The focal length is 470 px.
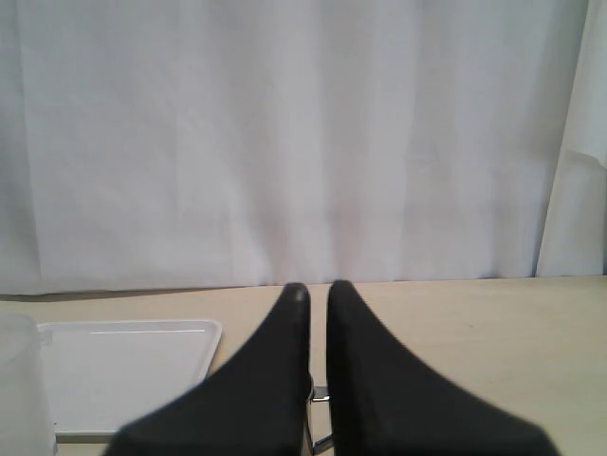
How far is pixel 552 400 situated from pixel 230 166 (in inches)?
18.26

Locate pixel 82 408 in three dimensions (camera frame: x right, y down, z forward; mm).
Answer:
(-217, 196, 465)

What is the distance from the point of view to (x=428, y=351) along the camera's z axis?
541 millimetres

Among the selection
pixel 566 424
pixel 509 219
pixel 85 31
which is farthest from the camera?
pixel 509 219

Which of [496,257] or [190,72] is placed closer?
[190,72]

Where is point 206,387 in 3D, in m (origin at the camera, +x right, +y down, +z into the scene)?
(-0.014, 0.026, 0.069)

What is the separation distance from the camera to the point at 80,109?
2.026 ft

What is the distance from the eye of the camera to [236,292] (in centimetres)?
69.9

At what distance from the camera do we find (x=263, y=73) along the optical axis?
2.021 ft

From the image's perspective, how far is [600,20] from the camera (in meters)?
0.604

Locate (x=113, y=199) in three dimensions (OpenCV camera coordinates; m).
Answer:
(-0.265, -0.013, 0.659)

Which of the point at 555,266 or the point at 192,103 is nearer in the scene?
the point at 192,103

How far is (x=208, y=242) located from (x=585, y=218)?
0.560 meters

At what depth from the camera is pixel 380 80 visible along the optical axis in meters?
0.628

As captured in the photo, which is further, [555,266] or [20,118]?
[555,266]

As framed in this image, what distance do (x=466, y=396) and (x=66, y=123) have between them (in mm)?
663

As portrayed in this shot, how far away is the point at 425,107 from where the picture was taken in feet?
2.111

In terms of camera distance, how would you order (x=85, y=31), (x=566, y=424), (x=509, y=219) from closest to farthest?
(x=566, y=424) < (x=85, y=31) < (x=509, y=219)

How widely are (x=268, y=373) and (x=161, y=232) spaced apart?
0.637 metres

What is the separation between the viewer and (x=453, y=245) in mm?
712

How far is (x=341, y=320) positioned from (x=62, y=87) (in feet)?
2.064

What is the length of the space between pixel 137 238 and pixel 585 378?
58.0 centimetres

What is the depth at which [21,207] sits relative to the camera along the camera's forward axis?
0.656 metres
